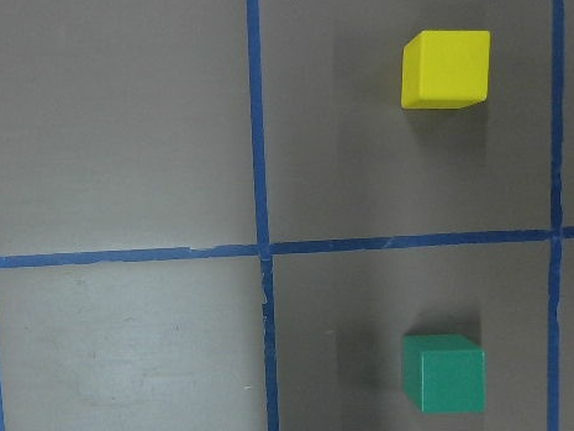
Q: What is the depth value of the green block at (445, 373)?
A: 43.7 centimeters
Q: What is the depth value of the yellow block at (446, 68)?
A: 41.7 centimeters
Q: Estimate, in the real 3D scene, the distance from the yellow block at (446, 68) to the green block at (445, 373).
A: 22.8 centimeters
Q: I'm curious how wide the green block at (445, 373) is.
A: 6.3 centimeters
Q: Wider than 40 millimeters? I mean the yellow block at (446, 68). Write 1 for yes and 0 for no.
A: 1
